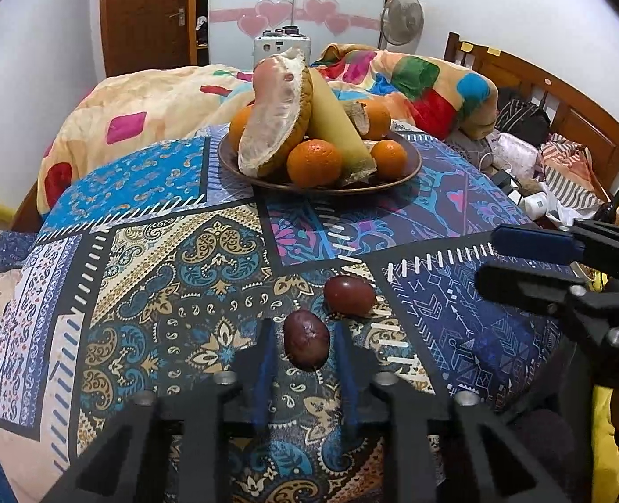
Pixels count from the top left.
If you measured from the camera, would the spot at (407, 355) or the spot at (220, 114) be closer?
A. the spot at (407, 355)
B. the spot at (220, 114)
A
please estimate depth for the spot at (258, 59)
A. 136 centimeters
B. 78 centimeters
A
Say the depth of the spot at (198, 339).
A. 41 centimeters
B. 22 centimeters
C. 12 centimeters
C
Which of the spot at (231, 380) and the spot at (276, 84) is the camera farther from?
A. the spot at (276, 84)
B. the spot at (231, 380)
A
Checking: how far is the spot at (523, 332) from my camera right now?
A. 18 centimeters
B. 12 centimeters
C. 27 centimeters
B
